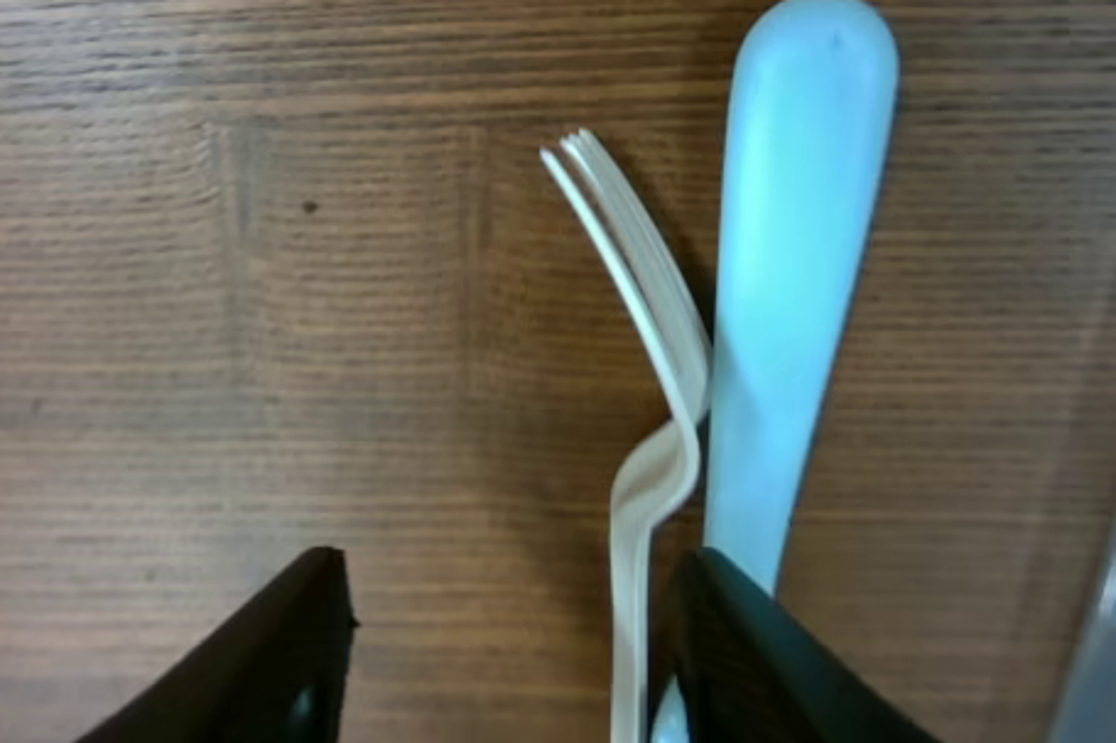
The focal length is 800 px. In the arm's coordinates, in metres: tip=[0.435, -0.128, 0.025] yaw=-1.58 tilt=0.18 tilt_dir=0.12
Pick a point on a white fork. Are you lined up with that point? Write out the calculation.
White fork: at (653, 484)
Spot straight below the gripper: (520, 449)
Error right in the picture ≈ 0.021 m
Error up in the picture ≈ -0.004 m
Picture right, in the arm's axes = (cos(yaw), sin(yaw)) = (cos(-1.58), sin(-1.58)) = (-0.009, -1.000)
Picture up, in the arm's axes = (-sin(yaw), cos(yaw)) = (1.000, -0.009)
Move = error right × picture right + error up × picture up = 0.021 × (-0.009, -1.000) + (-0.004) × (1.000, -0.009) = (-0.004, -0.021) m
Target = tip + move = (0.435, -0.128) + (-0.004, -0.021) = (0.431, -0.149) m
Distance to move = √((-0.004)² + (-0.021)²) = 0.021 m
Lined up (within 0.02 m)? 0.021 ≥ 0.02, so no
